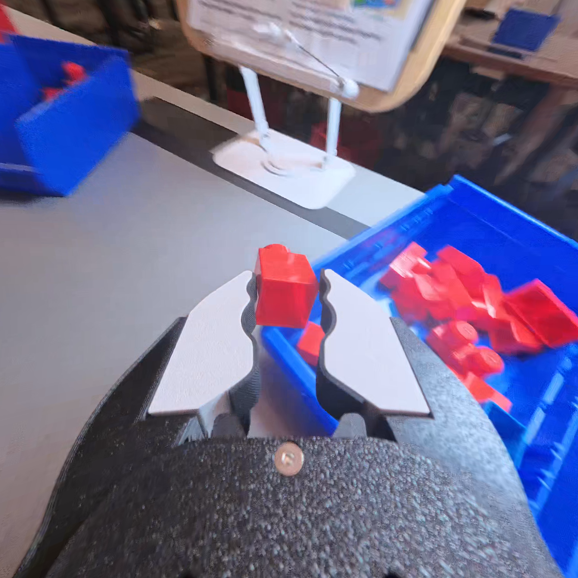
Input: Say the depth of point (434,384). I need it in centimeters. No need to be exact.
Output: 7 cm
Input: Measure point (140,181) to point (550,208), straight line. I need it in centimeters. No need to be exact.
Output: 233 cm
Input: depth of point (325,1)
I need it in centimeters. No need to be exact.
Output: 25 cm
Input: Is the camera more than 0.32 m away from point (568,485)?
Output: no
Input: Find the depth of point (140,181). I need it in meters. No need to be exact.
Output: 0.40 m
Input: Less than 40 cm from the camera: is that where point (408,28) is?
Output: yes
